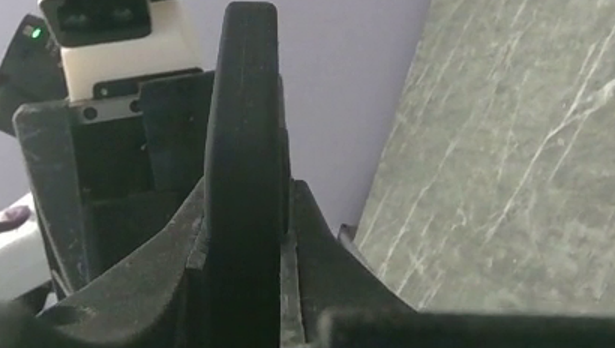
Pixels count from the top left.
(1) Is the phone located at (248, 110) more remote from the camera than pixel (197, 92)? Return a boolean.
Solution: False
(2) Checking: how far is pixel (459, 86) from my camera right now?
Solution: 686 millimetres
(3) How much farther into the scene does pixel (27, 291) lie than pixel (206, 287)?
Solution: 376 millimetres
(4) Would pixel (504, 59) be farther from the viewpoint than pixel (380, 78)? Return a boolean.
Solution: False
(5) Give me the depth of pixel (611, 224).
Solution: 430 millimetres
